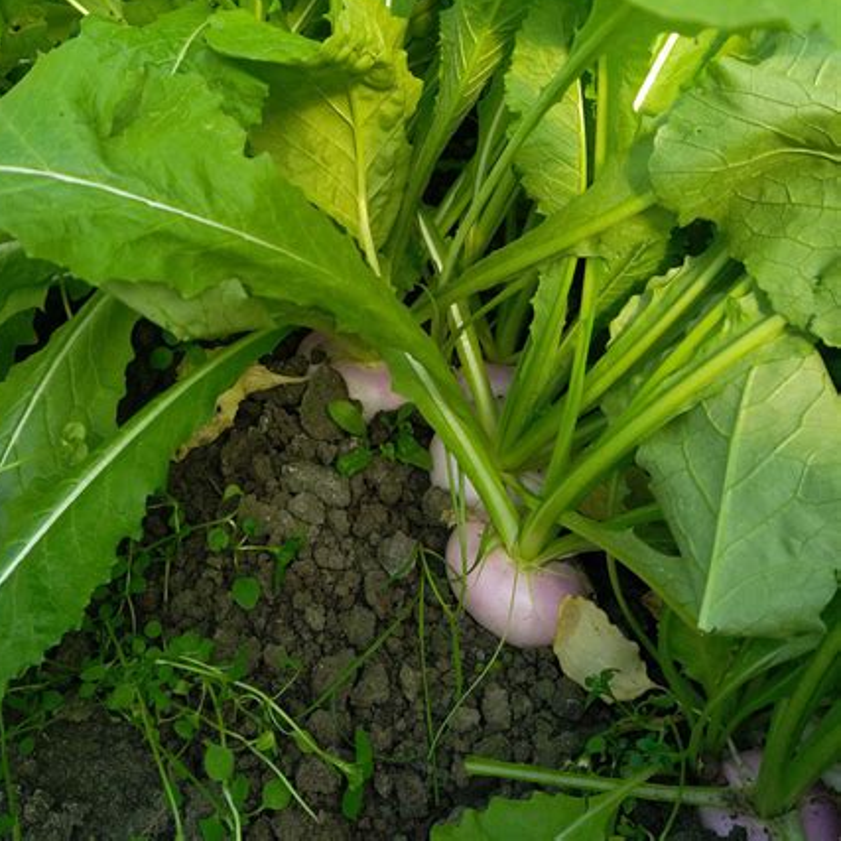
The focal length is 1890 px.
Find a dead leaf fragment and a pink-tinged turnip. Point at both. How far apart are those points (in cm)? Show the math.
Dead leaf fragment: pixel (233, 404), depth ≈ 95.0 cm
Pink-tinged turnip: pixel (509, 587), depth ≈ 87.8 cm
Gap across the image ≈ 15.5 cm
Depth gap = 95.0 − 87.8 = 7.2 cm
Total distance = √(gap across the image² + depth gap²) = √(15.5² + 7.2²) = 17.1 cm
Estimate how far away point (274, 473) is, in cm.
93.2
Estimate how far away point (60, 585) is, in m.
0.80
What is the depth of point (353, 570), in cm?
90.6
